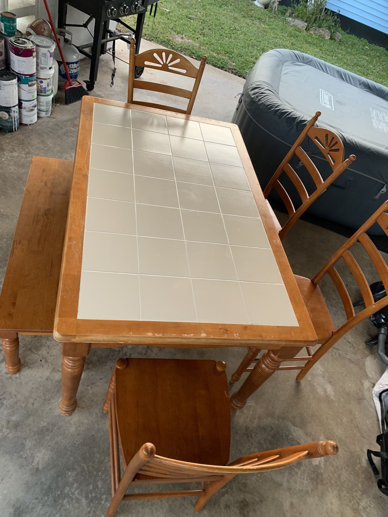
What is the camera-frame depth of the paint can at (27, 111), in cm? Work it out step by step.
Edge pixels: (27, 100), (27, 125)
Real size parallel to the image plane ≈ 19.7 cm
Apparent size = 125 - 100 = 25 px
Focal length ≈ 360 px
Depth = focal length · real size / apparent size = 360 · 19.7 / 25 = 283.7 cm
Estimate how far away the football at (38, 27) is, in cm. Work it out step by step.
Edge pixels: (25, 30), (51, 31)
Real size parallel to the image plane ≈ 21.1 cm
Apparent size = √((51 - 25)² + (31 - 30)²) = 26 px
Depth = focal length · real size / apparent size = 360 · 21.1 / 26 = 292.2 cm
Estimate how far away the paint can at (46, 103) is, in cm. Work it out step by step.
Edge pixels: (52, 89), (38, 117)
Real size parallel to the image plane ≈ 25.8 cm
Apparent size = √((52 - 38)² + (117 - 89)²) = 31 px
Depth = focal length · real size / apparent size = 360 · 25.8 / 31 = 299.6 cm
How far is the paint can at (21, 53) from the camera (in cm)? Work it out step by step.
Edge pixels: (22, 37), (22, 75)
Real size parallel to the image plane ≈ 26.9 cm
Apparent size = 75 - 37 = 38 px
Depth = focal length · real size / apparent size = 360 · 26.9 / 38 = 254.8 cm
